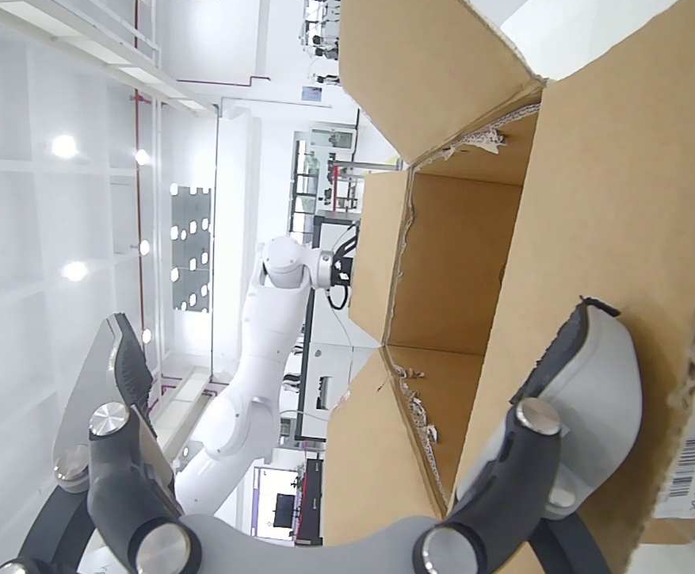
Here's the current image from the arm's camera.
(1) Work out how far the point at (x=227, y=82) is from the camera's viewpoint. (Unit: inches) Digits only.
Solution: 204.6
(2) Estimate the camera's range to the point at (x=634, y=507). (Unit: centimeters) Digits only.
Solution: 9.6
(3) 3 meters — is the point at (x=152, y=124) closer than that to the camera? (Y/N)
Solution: N
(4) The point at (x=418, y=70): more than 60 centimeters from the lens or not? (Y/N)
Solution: N
